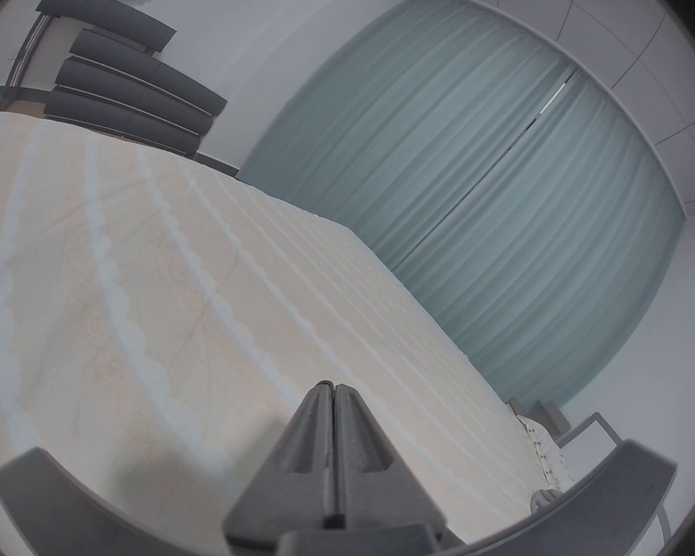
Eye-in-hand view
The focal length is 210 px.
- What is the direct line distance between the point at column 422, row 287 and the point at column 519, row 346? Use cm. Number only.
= 78.8
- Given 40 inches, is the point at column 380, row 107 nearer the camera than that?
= no
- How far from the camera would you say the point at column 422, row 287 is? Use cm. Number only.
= 129.1
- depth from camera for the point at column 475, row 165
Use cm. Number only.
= 111.6
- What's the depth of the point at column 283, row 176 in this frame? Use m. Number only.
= 1.577
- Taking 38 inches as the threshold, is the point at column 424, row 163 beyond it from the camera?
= yes
